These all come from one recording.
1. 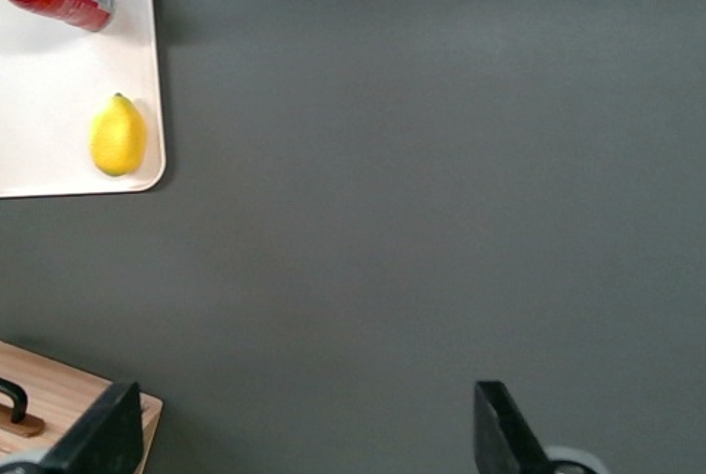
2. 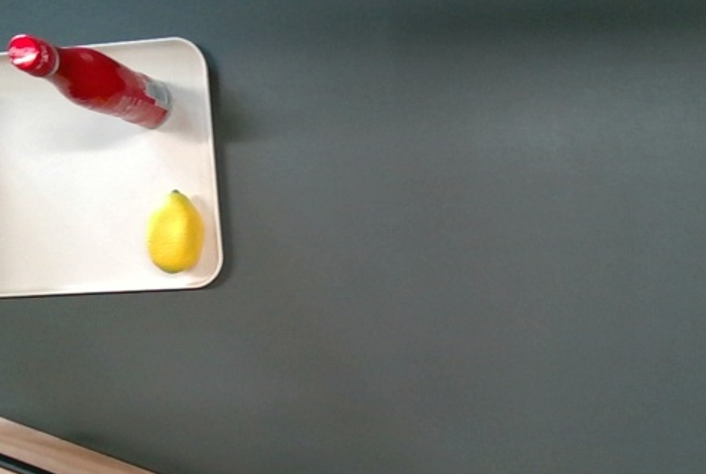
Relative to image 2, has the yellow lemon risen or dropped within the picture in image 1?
risen
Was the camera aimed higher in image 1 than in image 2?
no
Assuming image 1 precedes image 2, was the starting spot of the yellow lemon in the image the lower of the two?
no
